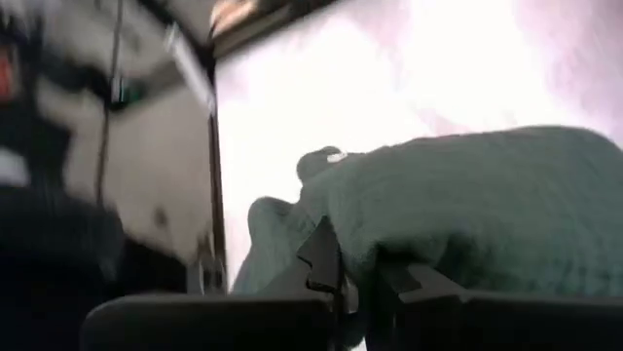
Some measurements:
[INFO] estimated 3D distance, the surface at (420, 72) to the surface at (328, 63): 15 centimetres
[INFO] distance camera to the surface at (388, 257): 7 centimetres
[INFO] distance from camera to the surface at (328, 63): 52 centimetres
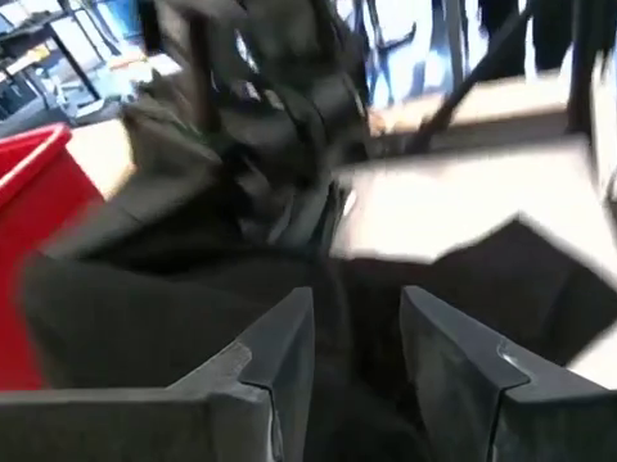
[INFO] estimated 3D distance, the surface at (248, 216) to the surface at (607, 188): 47 centimetres
[INFO] distance camera to the surface at (219, 199): 22 centimetres
[INFO] distance from camera to the surface at (248, 216): 24 centimetres
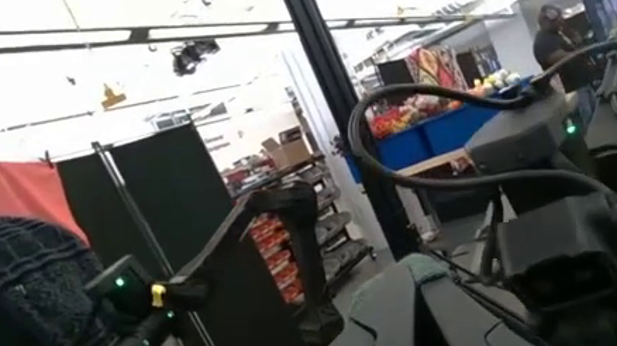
[INFO] estimated 3D distance, the surface at (609, 304) to the surface at (437, 158): 191 centimetres
[INFO] distance camera to the surface at (574, 332): 22 centimetres
[INFO] distance from camera to the surface at (506, 341): 6 centimetres
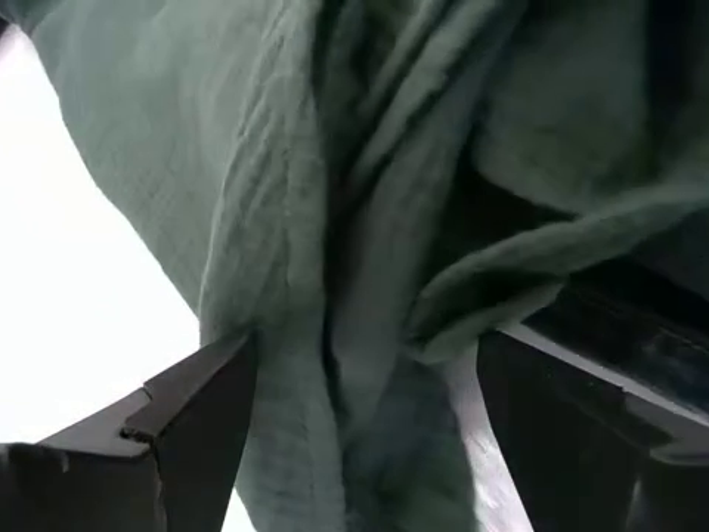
[INFO] estimated 3D distance, the surface at (312, 387) to the surface at (547, 56): 9 centimetres
[INFO] distance camera to the surface at (154, 488): 6 centimetres
[INFO] distance from camera to the surface at (547, 56): 11 centimetres
